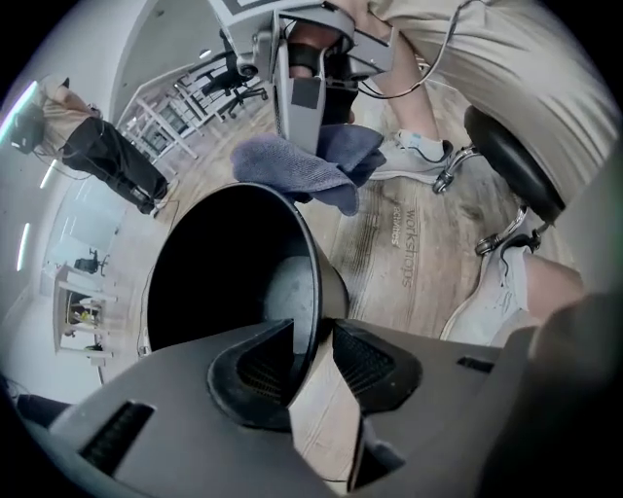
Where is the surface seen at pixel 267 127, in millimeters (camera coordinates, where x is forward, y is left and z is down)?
(719, 275, -731)

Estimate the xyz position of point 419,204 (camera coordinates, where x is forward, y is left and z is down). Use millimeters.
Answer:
(333, -282, -117)

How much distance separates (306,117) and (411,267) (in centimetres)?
33.6

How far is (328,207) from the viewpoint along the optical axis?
1.314ft

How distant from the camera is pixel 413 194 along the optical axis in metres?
0.347

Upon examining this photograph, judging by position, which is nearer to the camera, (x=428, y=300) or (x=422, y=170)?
(x=428, y=300)

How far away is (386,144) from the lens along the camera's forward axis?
322 mm

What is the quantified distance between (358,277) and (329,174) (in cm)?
26.3

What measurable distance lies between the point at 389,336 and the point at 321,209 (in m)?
0.373

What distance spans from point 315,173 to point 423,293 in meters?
0.327

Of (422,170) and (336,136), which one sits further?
(422,170)

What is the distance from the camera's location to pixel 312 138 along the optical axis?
0.339ft

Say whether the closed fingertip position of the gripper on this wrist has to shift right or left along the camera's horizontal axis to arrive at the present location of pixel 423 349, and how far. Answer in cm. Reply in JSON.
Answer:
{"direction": "right", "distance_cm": 4.0}

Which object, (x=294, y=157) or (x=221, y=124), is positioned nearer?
(x=294, y=157)

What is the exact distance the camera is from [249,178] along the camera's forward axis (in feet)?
0.390

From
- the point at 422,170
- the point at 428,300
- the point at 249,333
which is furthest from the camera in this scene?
the point at 422,170

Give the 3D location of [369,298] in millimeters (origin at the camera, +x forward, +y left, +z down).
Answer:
(298, -122, 107)

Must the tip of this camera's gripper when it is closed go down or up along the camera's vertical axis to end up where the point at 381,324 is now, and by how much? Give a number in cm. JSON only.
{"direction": "down", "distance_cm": 10.3}

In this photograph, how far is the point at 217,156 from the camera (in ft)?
2.585

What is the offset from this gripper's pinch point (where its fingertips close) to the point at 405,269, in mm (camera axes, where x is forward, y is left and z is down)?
(186, -199, -6)

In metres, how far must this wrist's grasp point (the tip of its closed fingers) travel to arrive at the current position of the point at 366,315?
0.225

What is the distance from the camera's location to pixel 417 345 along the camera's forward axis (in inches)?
2.03

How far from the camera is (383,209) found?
0.357 metres

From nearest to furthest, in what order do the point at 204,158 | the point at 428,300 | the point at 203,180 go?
the point at 428,300, the point at 203,180, the point at 204,158

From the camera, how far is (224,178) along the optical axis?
0.632 metres

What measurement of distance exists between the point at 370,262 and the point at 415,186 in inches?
10.46
